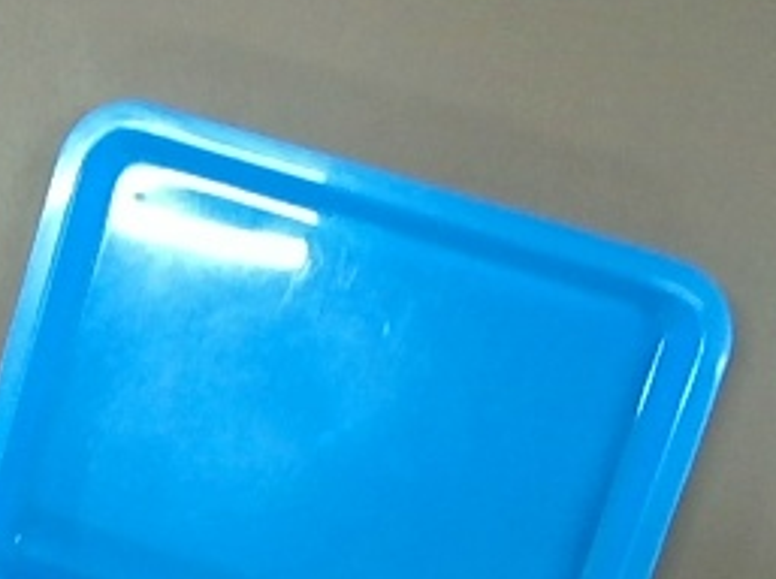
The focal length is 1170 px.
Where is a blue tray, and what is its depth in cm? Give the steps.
Pixel: (342, 435)
Endpoints: (12, 329), (659, 544)
Size in the image = sqrt((659 - 12)^2 + (544 - 329)^2) = 682 px
Physical size: about 33.3 cm
Distance from the camera = focal length * physical size / size in the image = 1170 * 33.3 / 682 = 57.1 cm
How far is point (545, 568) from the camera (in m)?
0.59
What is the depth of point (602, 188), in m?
0.57
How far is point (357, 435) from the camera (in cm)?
59.7
